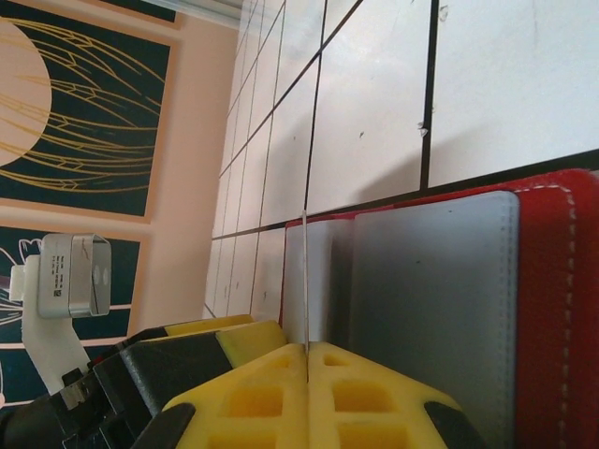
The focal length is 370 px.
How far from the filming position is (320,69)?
0.689ft

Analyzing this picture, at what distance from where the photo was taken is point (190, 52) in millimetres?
656

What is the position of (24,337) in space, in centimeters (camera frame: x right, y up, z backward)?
(-12.5, -5.0, -16.7)

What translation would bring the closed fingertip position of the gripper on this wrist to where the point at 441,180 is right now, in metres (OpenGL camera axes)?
(0.038, 0.048, -0.010)

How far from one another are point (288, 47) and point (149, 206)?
42.8 cm

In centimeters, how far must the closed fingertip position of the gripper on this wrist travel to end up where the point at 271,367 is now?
1.8

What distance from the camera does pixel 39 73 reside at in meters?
0.581

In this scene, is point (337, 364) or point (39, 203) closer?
point (337, 364)

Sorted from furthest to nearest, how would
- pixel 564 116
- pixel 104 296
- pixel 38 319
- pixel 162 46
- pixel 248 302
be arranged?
pixel 162 46
pixel 248 302
pixel 104 296
pixel 38 319
pixel 564 116

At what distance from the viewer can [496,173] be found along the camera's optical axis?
0.281 ft

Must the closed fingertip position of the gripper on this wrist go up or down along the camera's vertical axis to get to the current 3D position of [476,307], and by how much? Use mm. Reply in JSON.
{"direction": "up", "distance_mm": 18}

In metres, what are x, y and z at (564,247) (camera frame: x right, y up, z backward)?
(0.045, -0.003, -0.062)

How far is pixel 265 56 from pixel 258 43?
60 millimetres

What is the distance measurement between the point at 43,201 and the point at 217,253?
305 mm

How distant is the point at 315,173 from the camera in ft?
0.640

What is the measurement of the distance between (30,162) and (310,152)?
0.563 metres

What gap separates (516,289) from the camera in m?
0.069

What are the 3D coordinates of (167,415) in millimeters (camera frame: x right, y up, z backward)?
(-22, -31, -61)

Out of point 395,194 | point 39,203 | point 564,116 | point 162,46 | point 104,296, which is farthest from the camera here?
point 162,46

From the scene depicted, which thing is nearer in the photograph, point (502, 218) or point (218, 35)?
point (502, 218)

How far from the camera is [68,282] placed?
17.5 centimetres

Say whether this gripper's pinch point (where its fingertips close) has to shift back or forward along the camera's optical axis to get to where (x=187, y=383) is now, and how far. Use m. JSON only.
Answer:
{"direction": "forward", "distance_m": 0.044}

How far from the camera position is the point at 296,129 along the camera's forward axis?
23.8cm

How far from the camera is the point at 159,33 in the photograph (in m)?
0.642

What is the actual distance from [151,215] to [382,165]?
22.06 inches

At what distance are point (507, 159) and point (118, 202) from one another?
24.73 inches

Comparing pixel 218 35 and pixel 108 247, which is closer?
pixel 108 247
